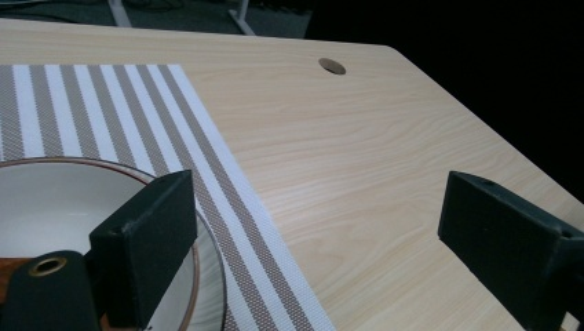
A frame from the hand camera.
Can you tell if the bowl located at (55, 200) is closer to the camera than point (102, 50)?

Yes

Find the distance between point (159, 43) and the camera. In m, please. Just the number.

0.376

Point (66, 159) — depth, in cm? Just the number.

14.4

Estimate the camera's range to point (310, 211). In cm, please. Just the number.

27.3

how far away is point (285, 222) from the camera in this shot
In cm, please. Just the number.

25.5

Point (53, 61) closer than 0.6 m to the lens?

Yes

